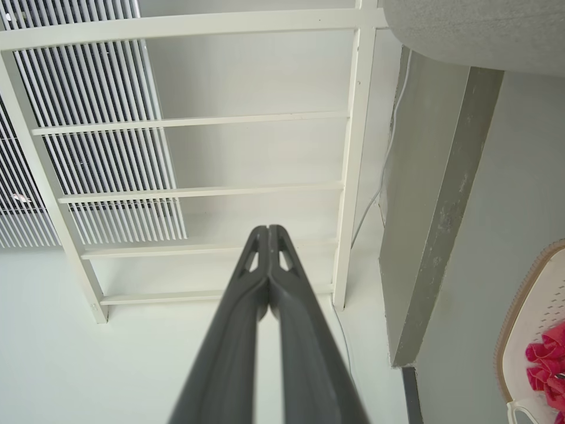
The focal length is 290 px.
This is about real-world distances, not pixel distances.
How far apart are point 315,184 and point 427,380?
2.326 ft

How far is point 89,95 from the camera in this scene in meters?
0.689

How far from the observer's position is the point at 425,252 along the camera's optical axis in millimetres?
769

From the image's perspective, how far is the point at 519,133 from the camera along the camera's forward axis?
1.802 ft

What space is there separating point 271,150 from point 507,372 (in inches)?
32.09

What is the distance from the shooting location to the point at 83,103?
69.6 centimetres

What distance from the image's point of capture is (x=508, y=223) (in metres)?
0.590

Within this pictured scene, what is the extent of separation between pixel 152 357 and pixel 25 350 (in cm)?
46.5

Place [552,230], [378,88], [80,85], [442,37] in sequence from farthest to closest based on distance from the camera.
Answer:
[378,88]
[80,85]
[552,230]
[442,37]

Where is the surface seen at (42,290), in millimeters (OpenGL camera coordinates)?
(-887, -291, -980)

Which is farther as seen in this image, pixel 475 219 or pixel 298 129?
pixel 298 129

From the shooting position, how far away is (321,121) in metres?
0.967

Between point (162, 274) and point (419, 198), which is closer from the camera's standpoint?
point (419, 198)

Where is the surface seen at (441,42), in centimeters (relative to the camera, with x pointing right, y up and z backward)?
(14.9, 15.9, -27.5)

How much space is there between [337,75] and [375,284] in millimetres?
723

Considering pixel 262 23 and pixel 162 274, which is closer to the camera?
pixel 262 23

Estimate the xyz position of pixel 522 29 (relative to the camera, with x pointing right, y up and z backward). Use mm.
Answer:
(156, 118, -189)

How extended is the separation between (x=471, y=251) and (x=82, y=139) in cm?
101.4

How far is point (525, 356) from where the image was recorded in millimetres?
433

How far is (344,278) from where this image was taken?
969 mm

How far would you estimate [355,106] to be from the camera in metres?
0.710

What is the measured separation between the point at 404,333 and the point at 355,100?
707mm

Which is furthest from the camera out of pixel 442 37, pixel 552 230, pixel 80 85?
pixel 80 85
